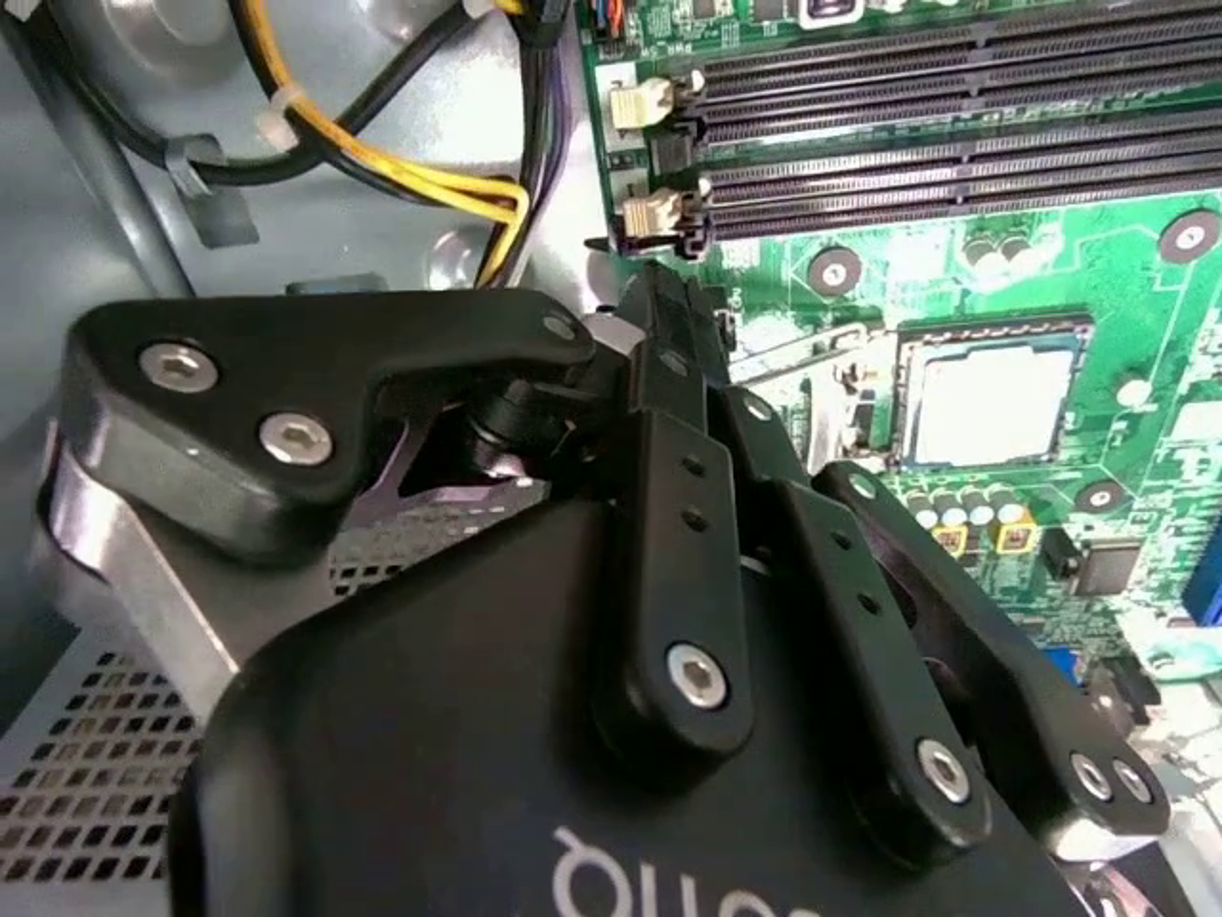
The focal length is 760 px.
[request] In the actual world, the green motherboard located at (948,209) is how far from the chip located at (982,390)? Use inches.
[reply] 1.9 inches
[request] Ignore everything else; how wide is the chip located at (982,390)? Use inches.
[reply] 1.6 inches
[request] Which has more distance from the camera: the green motherboard or the chip located at (982,390)?
[reply] the chip
